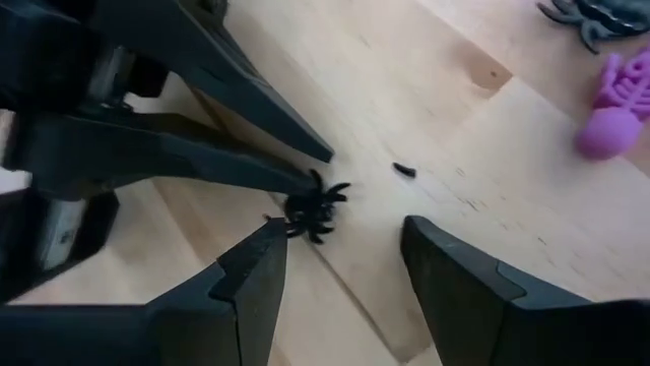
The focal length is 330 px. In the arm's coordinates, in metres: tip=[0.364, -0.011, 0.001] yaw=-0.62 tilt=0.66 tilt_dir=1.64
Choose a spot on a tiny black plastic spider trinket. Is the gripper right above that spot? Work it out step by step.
Tiny black plastic spider trinket: at (308, 207)
Where the gripper would land: (359, 236)
Offset right in the image: about -0.018 m
Offset up in the image: about 0.009 m
Image right, in the arm's axes = (cos(yaw), sin(yaw)) = (cos(-0.62), sin(-0.62)) = (0.814, -0.581)
Image up, in the arm's axes = (-sin(yaw), cos(yaw)) = (0.581, 0.814)
Move = offset right * image right + offset up * image up = -0.018 * (0.814, -0.581) + 0.009 * (0.581, 0.814) = (-0.009, 0.018) m
Target = tip + move = (0.364, -0.011) + (-0.009, 0.018) = (0.355, 0.007) m
Length of the move = sqrt((-0.009)^2 + 0.018^2) = 0.02012 m
Lined up (within 0.02 m)? 0.02012 >= 0.02, so no
